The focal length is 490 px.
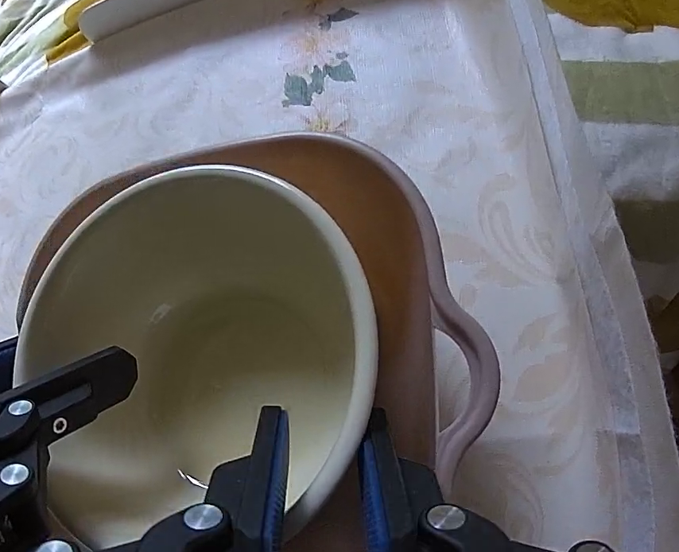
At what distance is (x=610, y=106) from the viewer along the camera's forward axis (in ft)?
1.198

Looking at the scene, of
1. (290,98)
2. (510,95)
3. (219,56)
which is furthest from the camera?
(219,56)

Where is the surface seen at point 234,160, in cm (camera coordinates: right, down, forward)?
(-3.2, -3.6, 14.5)

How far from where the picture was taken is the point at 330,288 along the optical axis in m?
0.129

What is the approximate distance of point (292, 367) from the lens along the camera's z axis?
155mm

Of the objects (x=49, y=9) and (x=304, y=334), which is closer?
(x=304, y=334)

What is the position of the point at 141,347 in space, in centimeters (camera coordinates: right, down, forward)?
(-7.0, 2.5, 16.1)

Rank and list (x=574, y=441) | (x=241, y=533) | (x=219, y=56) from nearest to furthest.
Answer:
(x=241, y=533) → (x=574, y=441) → (x=219, y=56)

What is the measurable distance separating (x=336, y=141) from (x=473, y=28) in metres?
0.124

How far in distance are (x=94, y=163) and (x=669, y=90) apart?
0.468 meters

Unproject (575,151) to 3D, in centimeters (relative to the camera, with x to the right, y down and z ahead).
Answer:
(6.7, -3.6, 12.5)

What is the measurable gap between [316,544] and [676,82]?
47.2 centimetres

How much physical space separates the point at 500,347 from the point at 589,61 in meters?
0.358

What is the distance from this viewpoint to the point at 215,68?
0.246m

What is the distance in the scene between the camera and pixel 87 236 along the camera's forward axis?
0.139 m

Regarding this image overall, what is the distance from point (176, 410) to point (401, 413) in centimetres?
9.3

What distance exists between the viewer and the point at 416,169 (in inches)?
7.67

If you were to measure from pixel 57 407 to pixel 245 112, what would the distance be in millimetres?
167

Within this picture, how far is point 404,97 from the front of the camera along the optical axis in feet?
0.680

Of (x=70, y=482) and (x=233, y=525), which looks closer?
(x=233, y=525)

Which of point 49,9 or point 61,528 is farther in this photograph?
point 49,9

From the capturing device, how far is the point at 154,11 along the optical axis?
0.875 feet

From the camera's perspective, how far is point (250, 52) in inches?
9.57
